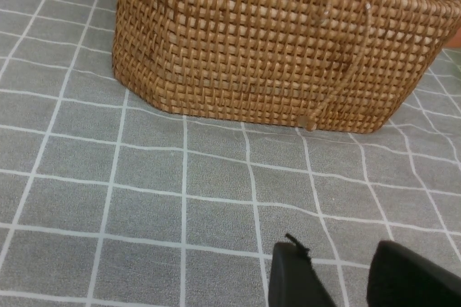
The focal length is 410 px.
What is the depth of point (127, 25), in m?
0.314
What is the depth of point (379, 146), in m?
0.354
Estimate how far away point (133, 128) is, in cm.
31.1
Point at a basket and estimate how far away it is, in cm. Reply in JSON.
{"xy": [270, 59], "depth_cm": 30.1}
